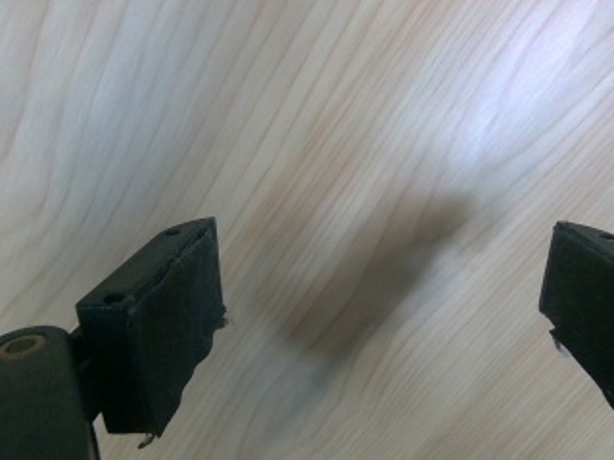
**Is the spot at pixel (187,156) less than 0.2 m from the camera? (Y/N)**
Y

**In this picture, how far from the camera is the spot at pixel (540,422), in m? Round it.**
0.14 m

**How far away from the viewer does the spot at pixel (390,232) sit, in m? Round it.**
0.12 m

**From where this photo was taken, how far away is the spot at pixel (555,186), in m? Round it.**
0.12 m

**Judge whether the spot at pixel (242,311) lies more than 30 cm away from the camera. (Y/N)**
N

